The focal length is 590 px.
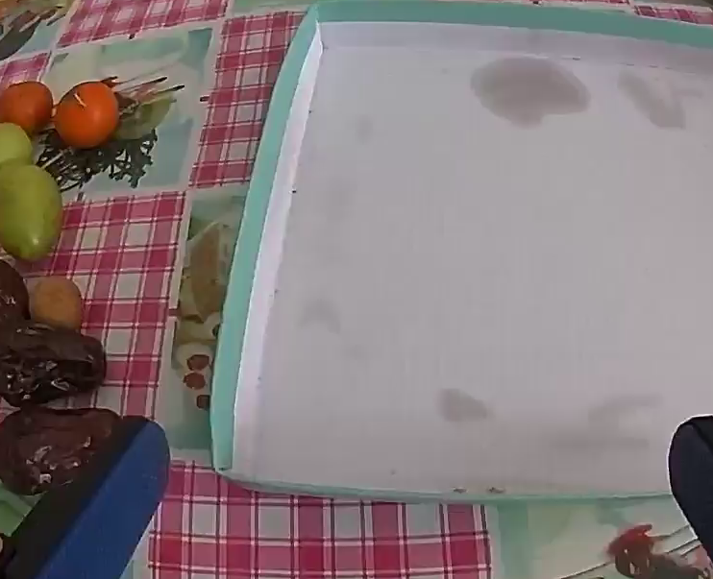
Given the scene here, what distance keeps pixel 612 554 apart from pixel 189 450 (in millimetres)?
160

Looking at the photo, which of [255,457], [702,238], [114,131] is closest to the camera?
[255,457]

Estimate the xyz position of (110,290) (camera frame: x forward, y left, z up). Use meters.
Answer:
(0.250, 0.111, -0.002)

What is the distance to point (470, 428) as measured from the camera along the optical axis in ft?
0.677

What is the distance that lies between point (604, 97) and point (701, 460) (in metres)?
0.237

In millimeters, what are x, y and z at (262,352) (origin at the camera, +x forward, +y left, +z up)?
(226, 36, -25)

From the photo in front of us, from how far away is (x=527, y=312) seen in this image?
8.79 inches

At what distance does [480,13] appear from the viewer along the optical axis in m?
0.274

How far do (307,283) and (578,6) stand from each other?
23.1 cm

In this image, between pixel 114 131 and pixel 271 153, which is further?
pixel 114 131

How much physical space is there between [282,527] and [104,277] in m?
0.137

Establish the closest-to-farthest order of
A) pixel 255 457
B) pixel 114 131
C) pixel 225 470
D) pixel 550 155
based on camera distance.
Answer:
1. pixel 225 470
2. pixel 255 457
3. pixel 550 155
4. pixel 114 131

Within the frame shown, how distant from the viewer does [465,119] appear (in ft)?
0.886

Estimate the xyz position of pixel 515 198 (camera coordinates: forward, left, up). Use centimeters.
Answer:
(24.7, -6.9, 3.9)

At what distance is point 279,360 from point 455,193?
0.104m

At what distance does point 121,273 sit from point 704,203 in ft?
0.887

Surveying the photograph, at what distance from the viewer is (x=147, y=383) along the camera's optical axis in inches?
8.97

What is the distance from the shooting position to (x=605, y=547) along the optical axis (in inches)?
7.15

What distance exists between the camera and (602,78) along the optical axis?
0.277 metres

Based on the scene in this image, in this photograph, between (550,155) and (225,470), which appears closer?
(225,470)

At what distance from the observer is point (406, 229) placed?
0.806 feet

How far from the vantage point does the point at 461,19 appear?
27.8cm

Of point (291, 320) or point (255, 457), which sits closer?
point (255, 457)
